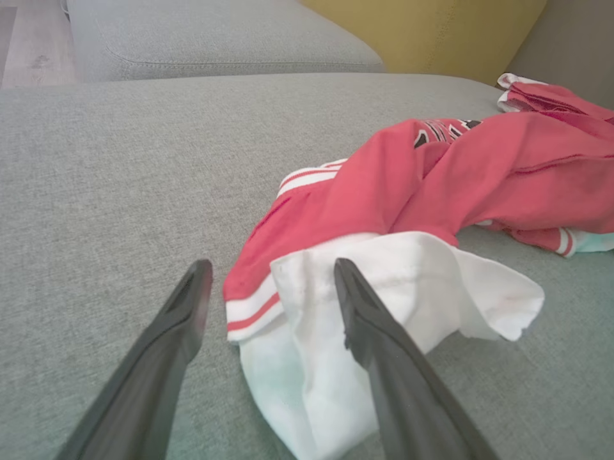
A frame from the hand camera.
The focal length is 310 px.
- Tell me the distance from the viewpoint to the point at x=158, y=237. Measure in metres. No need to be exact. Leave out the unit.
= 0.14
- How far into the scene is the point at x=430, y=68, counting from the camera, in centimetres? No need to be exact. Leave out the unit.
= 68
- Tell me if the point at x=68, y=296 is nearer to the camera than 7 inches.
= Yes
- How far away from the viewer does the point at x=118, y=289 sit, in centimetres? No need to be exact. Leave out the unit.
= 12
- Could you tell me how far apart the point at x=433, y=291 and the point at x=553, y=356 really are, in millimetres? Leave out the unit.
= 107
